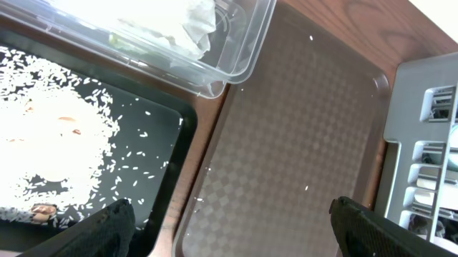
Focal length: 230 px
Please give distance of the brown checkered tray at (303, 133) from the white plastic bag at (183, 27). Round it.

Approximately 24cm

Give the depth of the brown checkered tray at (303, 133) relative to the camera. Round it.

Approximately 37cm

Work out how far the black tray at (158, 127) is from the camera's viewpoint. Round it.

Approximately 29cm

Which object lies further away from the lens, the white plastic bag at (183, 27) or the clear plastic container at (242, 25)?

The clear plastic container

